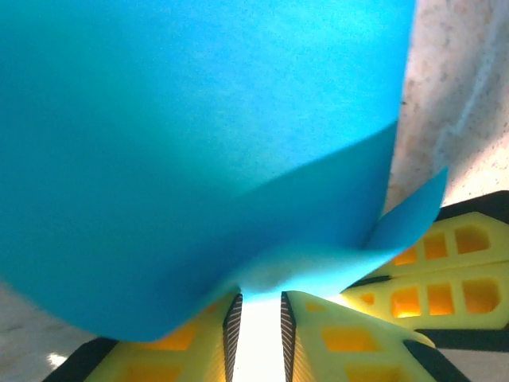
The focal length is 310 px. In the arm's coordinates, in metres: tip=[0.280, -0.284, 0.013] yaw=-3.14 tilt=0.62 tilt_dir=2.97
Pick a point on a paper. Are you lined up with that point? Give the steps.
Paper: at (200, 143)
Spot straight below the gripper: (251, 295)
Gap right in the picture ≈ -0.012 m
Gap up in the picture ≈ 0.054 m
Picture right, in the arm's axes = (cos(yaw), sin(yaw)) = (cos(-3.14), sin(-3.14)) = (-1.000, -0.002)
Picture up, in the arm's axes = (-sin(yaw), cos(yaw)) = (0.002, -1.000)
Move = gap right · picture right + gap up · picture up = -0.012 · (-1.000, -0.002) + 0.054 · (0.002, -1.000) = (0.012, -0.054) m
Goal = tip + move = (0.280, -0.284) + (0.012, -0.054) = (0.292, -0.338) m
Distance to move = √(0.012² + (-0.054)²) = 0.055 m
Lined up (within 0.02 m)? 0.055 ≥ 0.02, so no
